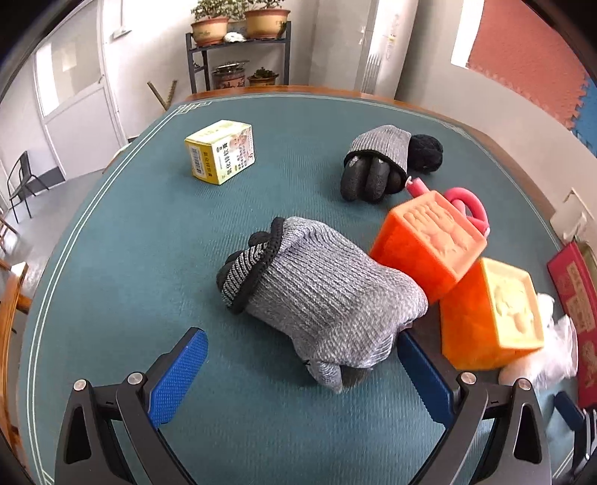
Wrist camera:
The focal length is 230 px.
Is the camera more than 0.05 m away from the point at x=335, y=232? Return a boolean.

True

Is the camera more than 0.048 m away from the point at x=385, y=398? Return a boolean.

True

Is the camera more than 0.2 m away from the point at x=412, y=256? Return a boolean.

False

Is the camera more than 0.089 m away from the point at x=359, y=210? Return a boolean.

True

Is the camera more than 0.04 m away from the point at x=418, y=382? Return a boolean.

True

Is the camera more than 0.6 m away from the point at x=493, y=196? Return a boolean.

False

